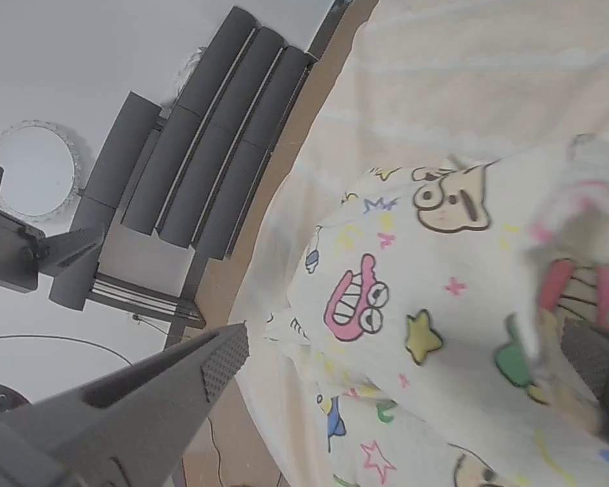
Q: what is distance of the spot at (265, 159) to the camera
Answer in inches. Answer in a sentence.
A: The estimated depth of the spot at (265, 159) from the camera is 68.1 inches.
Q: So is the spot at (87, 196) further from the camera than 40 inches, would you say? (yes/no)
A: Yes.
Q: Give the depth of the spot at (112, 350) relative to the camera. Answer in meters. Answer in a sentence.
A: In camera coordinates, the spot at (112, 350) has a depth of 1.811 meters.
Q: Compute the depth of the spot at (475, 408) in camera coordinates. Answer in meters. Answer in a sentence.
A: The distance between the lens and the spot at (475, 408) is 0.111 meters.
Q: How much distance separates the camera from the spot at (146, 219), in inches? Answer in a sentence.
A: Along the camera's viewing axis, the spot at (146, 219) is 61.4 inches out.
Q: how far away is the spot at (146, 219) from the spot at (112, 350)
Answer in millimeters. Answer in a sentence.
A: The Euclidean distance from the spot at (112, 350) to the spot at (146, 219) measures 806 millimeters.
